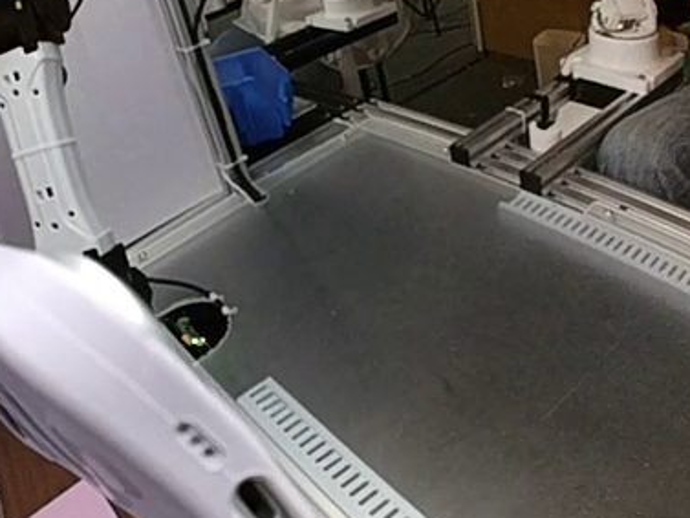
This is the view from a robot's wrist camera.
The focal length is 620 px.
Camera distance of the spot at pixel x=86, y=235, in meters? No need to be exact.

0.49 m.

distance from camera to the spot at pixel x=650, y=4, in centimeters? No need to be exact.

77 cm.

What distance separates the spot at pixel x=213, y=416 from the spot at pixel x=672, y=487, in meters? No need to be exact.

0.44 m.

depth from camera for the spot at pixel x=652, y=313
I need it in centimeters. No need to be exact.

52 cm.

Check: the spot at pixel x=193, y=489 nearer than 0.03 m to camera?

No.

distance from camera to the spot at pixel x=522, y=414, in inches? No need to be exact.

19 in.

